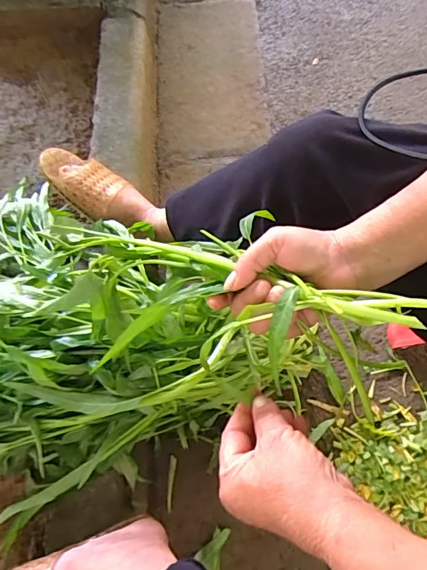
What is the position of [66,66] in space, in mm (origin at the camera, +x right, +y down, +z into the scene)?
(-317, -494, 975)

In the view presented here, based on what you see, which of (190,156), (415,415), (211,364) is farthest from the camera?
(190,156)

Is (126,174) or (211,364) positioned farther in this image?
(126,174)

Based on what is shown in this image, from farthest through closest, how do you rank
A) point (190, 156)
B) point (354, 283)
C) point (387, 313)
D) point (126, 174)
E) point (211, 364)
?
point (190, 156)
point (126, 174)
point (211, 364)
point (354, 283)
point (387, 313)

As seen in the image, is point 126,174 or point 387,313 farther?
point 126,174

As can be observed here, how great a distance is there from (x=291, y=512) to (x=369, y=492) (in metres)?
0.460

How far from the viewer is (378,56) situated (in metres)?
0.948

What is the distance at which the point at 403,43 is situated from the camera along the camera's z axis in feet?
3.108

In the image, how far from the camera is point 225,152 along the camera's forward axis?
0.911 meters

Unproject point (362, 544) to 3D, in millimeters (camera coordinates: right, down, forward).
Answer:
(85, 142, 240)

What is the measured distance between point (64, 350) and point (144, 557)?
0.251m

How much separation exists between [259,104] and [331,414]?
2.233ft

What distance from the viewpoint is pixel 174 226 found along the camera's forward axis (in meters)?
0.642

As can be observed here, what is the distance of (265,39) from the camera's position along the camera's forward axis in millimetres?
1019

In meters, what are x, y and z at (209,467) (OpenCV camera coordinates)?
(0.003, 0.281, 0.709)

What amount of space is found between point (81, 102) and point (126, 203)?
1.326 feet

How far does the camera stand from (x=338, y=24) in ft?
3.286

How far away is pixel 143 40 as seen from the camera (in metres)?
0.913

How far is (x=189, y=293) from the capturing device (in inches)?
14.24

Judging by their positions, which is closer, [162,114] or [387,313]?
[387,313]

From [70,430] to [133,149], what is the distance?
0.487m

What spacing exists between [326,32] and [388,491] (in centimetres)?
102.0

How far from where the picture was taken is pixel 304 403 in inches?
28.18
